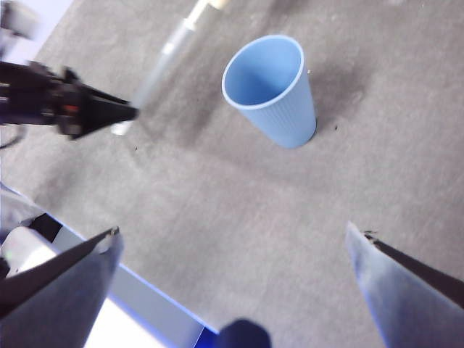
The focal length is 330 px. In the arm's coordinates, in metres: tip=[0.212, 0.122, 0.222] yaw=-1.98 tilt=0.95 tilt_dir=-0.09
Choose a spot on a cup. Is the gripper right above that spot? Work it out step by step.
Cup: at (264, 77)
Where the gripper would land: (326, 304)
Gap right in the picture ~ -0.026 m
Gap up in the picture ~ 0.225 m
Picture right, in the arm's axes = (cos(yaw), sin(yaw)) = (cos(-1.98), sin(-1.98)) = (-0.398, -0.917)
Picture up, in the arm's axes = (-sin(yaw), cos(yaw)) = (0.917, -0.398)
Move = gap right * picture right + gap up * picture up = -0.026 * (-0.398, -0.917) + 0.225 * (0.917, -0.398) = (0.217, -0.066) m
Target = tip + move = (0.212, 0.122) + (0.217, -0.066) = (0.429, 0.056) m
Distance to move = sqrt(0.217**2 + (-0.066)**2) = 0.227 m
Lined up (within 0.02 m)? 0.227 >= 0.02, so no
